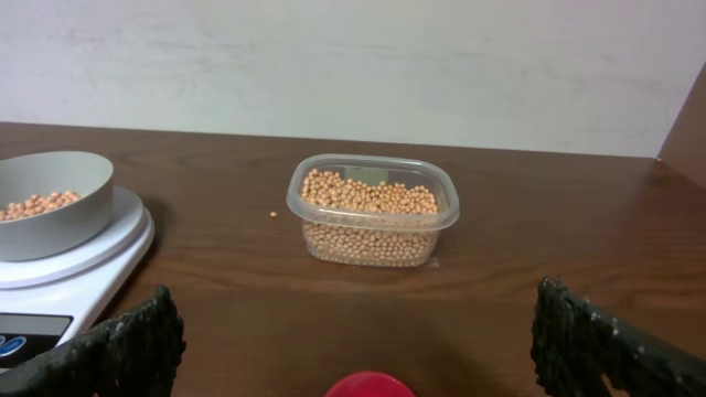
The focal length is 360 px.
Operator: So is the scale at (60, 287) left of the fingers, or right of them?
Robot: left
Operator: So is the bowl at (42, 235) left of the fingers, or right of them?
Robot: left
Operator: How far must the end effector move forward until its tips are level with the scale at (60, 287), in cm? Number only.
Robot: 15.1
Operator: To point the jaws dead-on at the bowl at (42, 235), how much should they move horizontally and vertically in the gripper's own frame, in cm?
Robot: left: 22.8, down: 6.4
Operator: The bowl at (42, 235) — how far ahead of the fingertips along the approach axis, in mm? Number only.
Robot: 153
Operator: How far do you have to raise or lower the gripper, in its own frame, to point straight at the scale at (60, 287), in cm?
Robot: down: 11.0
